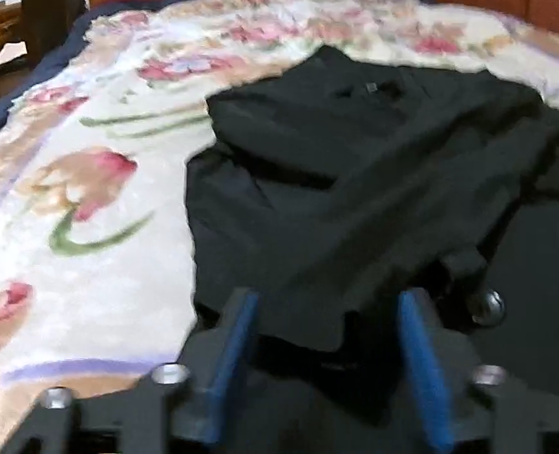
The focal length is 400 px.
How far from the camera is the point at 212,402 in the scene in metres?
0.076

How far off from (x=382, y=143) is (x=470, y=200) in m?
0.114

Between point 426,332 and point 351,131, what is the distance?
0.942 feet

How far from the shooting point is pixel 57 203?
13.05 inches

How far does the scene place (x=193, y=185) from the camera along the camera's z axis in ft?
1.039

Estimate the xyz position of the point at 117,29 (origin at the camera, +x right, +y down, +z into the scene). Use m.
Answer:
(-0.544, -0.624, 1.112)

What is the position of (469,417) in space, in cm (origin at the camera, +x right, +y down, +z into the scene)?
(3.6, 3.9, 6.7)

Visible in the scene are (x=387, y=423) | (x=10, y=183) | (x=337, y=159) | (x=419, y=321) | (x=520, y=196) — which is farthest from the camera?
(x=10, y=183)

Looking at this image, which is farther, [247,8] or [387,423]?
[247,8]

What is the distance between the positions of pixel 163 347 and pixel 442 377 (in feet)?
0.517

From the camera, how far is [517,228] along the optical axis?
214 millimetres

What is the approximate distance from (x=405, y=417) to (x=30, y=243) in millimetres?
300

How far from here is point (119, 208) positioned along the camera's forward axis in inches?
12.56

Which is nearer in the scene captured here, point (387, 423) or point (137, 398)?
point (137, 398)

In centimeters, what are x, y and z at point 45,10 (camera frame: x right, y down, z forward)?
(-77.2, -66.3, 97.6)

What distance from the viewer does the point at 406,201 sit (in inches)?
9.03

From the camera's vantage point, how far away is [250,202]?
11.56 inches

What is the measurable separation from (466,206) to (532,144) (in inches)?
5.28

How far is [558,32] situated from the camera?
0.753m

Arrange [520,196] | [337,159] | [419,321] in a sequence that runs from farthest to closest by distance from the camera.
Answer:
[337,159] → [520,196] → [419,321]

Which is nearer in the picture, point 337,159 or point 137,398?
point 137,398

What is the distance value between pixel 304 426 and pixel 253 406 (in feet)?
0.076

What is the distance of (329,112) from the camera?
0.374 m
